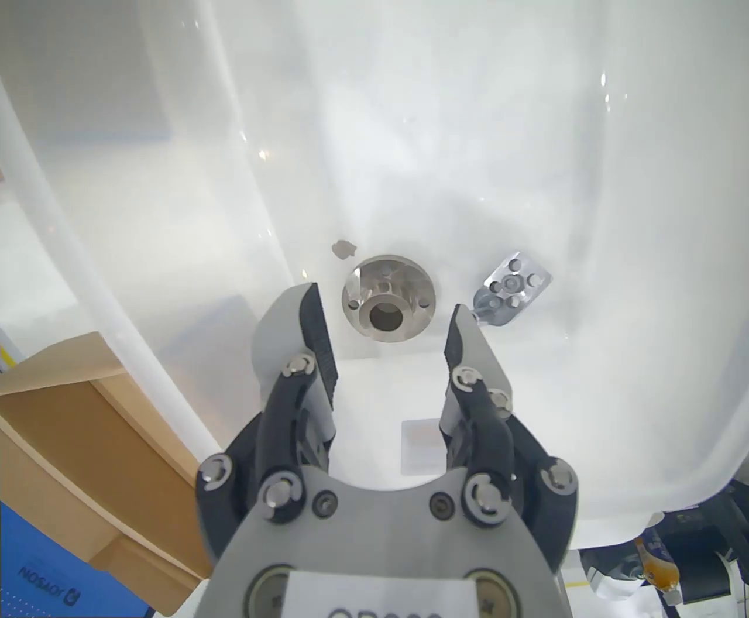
What's the straight distance from the round metal flange located at 388,299 over to the small drilled bracket located at 511,288? Give it in centimeters. A rough figure will do. Say it as you would aloud.
Answer: Seven centimetres.
